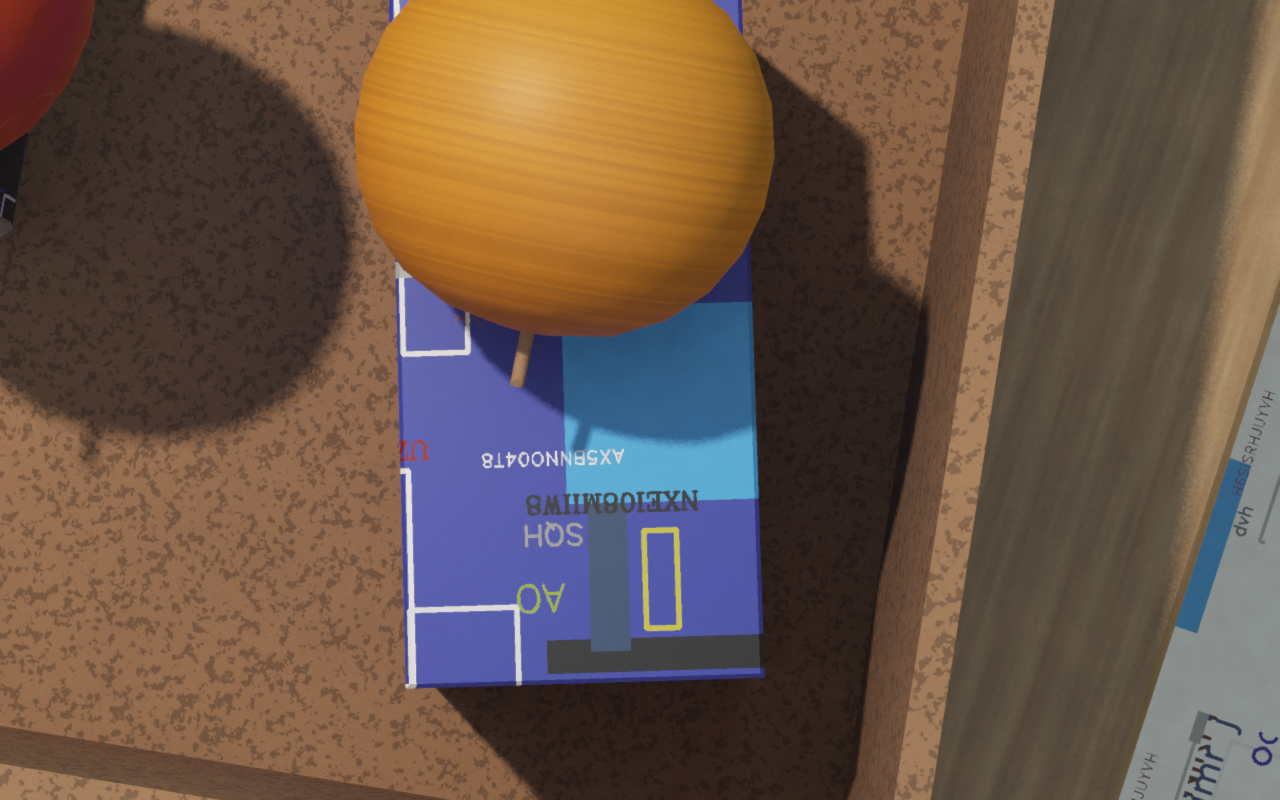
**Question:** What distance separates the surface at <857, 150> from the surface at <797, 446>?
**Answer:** Around 63 mm

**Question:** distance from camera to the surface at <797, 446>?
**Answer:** Around 666 mm

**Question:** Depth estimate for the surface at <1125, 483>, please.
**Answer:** Around 668 mm

